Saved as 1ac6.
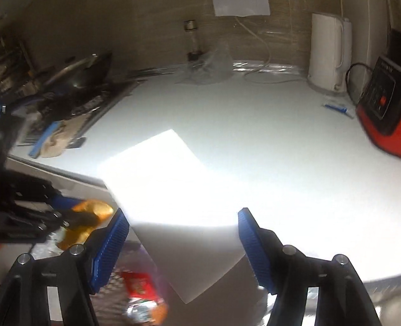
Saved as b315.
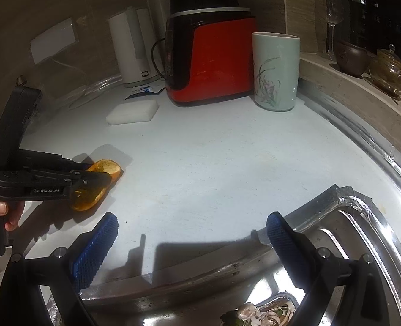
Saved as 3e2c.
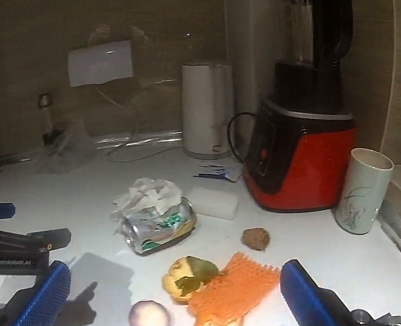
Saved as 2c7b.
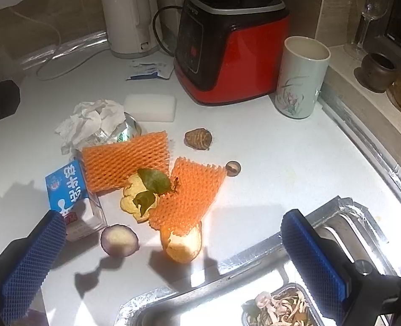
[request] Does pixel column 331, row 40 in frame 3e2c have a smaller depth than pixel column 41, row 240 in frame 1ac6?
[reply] No.
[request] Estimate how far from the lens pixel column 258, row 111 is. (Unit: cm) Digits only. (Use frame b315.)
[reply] 31.2
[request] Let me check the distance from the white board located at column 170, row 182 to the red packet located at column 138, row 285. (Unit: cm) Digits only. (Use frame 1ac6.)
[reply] 51.5
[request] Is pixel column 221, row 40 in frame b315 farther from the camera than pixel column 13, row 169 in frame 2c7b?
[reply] No.
